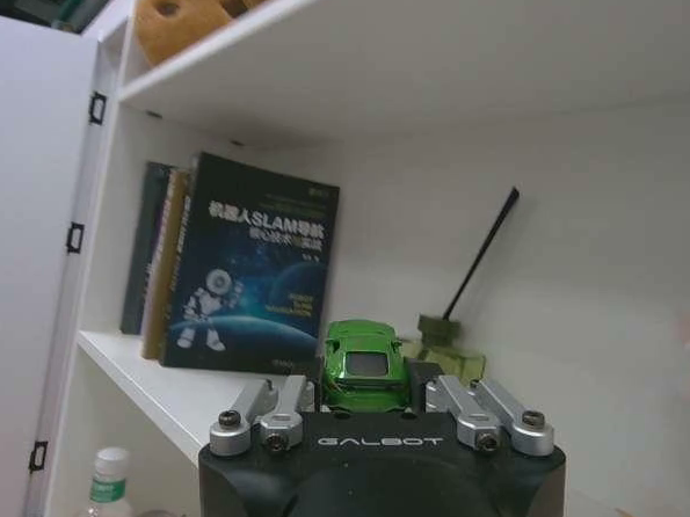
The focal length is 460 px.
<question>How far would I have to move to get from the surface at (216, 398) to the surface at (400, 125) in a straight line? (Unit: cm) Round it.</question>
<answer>36</answer>
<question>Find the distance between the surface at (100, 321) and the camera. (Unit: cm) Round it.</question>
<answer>65</answer>
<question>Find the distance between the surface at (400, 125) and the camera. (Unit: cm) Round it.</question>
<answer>52</answer>
